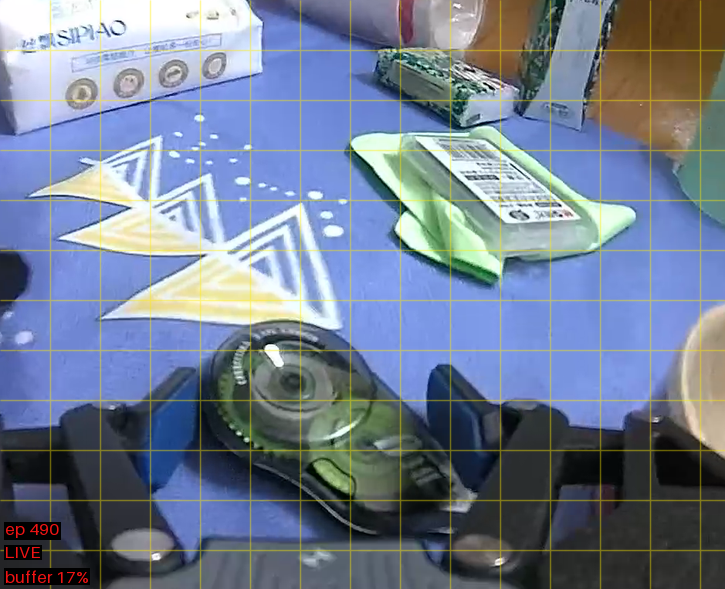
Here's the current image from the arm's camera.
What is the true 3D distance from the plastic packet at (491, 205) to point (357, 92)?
14.5 centimeters.
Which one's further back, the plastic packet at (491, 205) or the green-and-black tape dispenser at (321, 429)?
The plastic packet.
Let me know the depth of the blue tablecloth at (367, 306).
19.7 centimeters.
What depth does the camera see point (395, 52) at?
33.4 centimeters.
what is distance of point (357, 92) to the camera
32.8 centimeters.
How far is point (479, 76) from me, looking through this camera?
33.1 centimeters.
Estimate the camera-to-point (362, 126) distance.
29.4 centimeters.
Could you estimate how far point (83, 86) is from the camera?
25.5 centimeters.
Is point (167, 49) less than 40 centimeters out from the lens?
Yes.
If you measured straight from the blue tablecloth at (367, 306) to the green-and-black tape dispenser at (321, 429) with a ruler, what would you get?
7.6 centimeters.
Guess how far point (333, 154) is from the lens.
26.8 centimeters.
